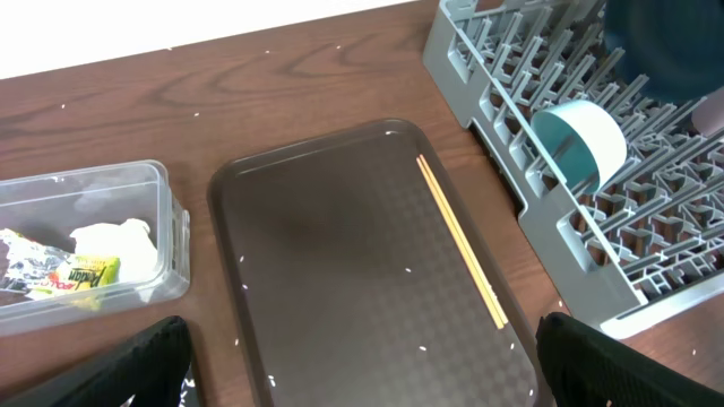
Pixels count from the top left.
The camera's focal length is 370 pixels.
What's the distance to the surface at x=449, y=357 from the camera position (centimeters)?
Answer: 39.8 cm
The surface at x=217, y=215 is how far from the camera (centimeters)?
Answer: 45.2 cm
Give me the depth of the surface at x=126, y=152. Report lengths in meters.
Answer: 0.488 m
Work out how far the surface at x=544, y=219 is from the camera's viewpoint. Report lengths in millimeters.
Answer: 434 mm
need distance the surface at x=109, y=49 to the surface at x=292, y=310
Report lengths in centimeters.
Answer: 48.4 cm
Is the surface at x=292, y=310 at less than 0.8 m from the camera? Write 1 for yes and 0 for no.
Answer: 1
